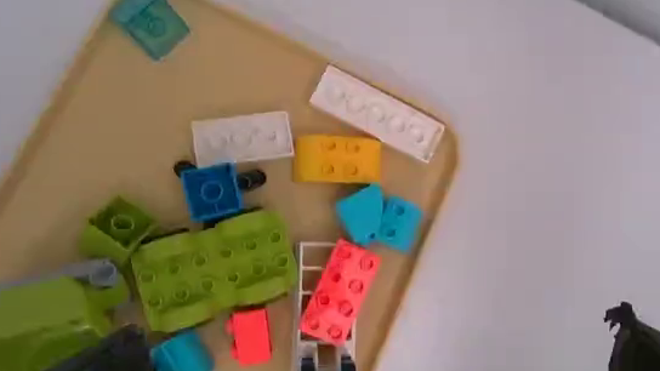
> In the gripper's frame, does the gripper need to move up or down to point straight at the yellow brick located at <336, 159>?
Move down.
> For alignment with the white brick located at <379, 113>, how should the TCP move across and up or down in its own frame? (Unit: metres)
Go 0.002 m to the left and 0.037 m down.
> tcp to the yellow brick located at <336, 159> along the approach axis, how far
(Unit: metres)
0.228 m from the fingertips.
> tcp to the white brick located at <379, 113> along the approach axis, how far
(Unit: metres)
0.257 m from the fingertips.
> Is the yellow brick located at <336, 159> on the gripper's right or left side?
My answer: left.
